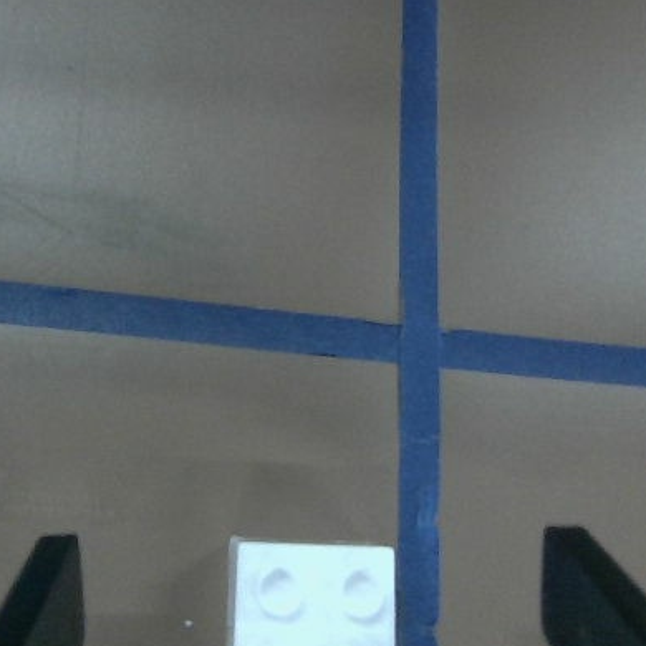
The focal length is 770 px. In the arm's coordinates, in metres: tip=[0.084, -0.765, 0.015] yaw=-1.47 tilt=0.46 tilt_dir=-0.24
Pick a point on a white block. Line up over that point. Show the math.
White block: pixel (310, 605)
Spot straight below the gripper: (306, 550)
Error right in the image ≈ -0.001 m
Error up in the image ≈ -0.010 m
Image right, in the arm's axes = (cos(yaw), sin(yaw)) = (cos(-1.47), sin(-1.47)) = (0.101, -0.995)
Image up, in the arm's axes = (-sin(yaw), cos(yaw)) = (0.995, 0.101)
Move = error right × image right + error up × image up = -0.001 × (0.101, -0.995) + (-0.010) × (0.995, 0.101) = (-0.010, 0.000) m
Target = tip + move = (0.084, -0.765) + (-0.010, 0.000) = (0.074, -0.765) m
Distance to move = √((-0.010)² + 0.000²) = 0.010 m
Already lined up (within 0.02 m)? 0.010 < 0.02, so yes
